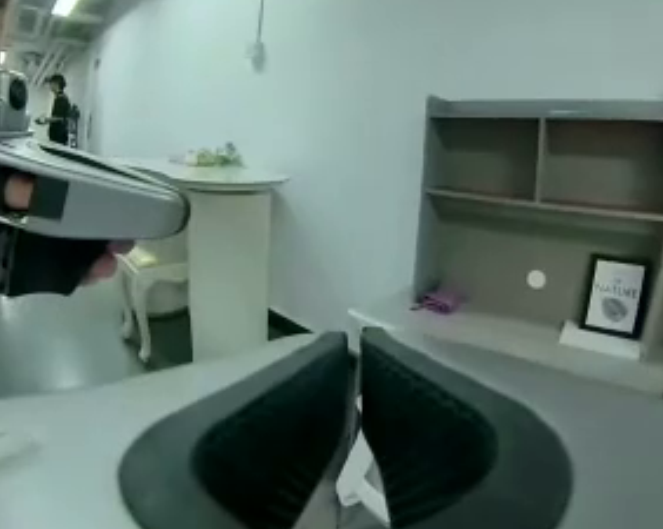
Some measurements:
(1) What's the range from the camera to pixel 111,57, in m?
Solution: 2.986 m
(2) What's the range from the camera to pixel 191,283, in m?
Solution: 1.267 m
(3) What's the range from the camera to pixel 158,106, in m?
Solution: 2.268 m
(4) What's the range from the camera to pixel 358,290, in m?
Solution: 1.371 m
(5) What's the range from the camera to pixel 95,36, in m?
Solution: 3.433 m
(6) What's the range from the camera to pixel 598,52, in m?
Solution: 0.657 m
